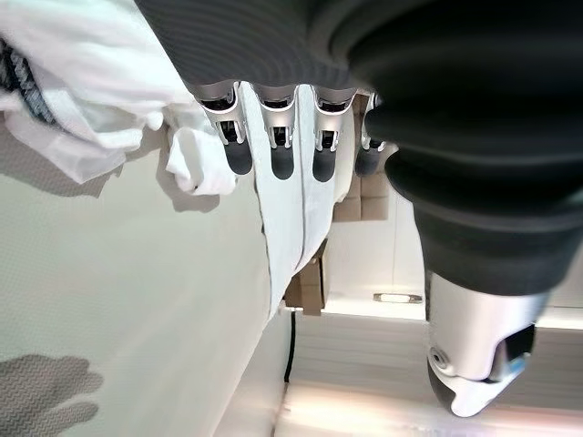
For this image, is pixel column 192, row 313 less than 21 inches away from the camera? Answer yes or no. Yes.
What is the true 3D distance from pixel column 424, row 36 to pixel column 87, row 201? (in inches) ~10.2 inches.
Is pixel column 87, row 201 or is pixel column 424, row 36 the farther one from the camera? Pixel column 87, row 201.
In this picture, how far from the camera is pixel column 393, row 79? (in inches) ~2.1 inches.
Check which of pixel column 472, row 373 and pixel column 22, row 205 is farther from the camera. Pixel column 22, row 205.
